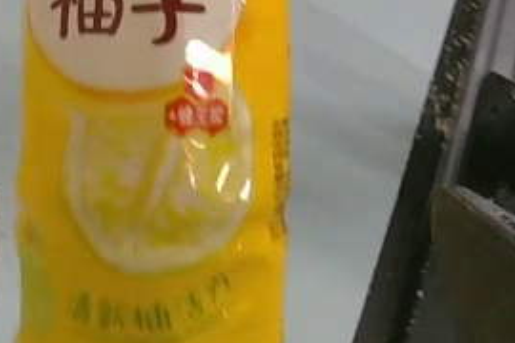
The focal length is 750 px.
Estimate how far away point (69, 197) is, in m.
0.157
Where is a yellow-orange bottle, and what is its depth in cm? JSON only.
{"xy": [153, 180], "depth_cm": 15.3}
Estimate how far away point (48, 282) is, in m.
0.159
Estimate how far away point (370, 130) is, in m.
0.650
